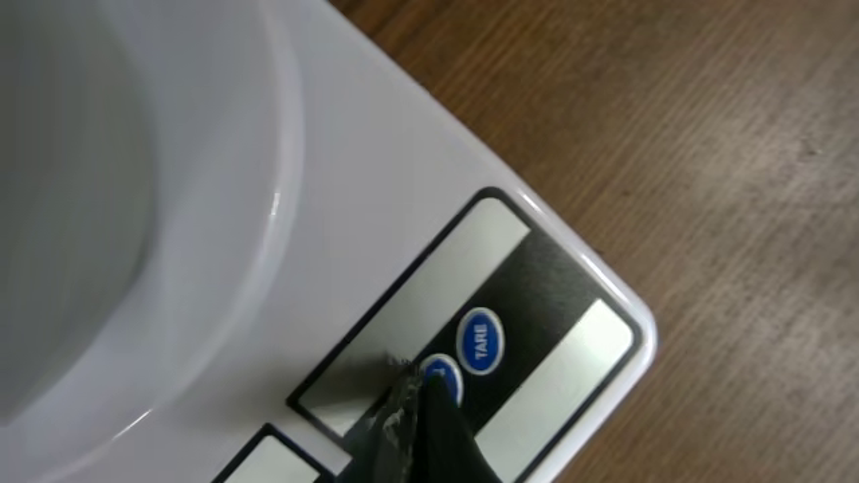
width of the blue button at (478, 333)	11 mm
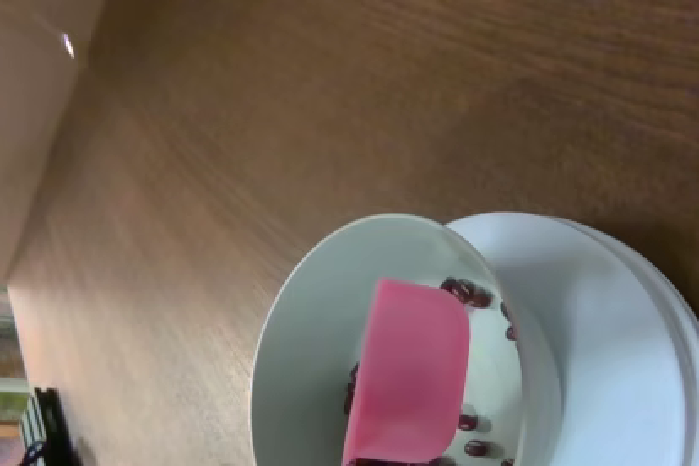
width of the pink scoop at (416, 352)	29 mm
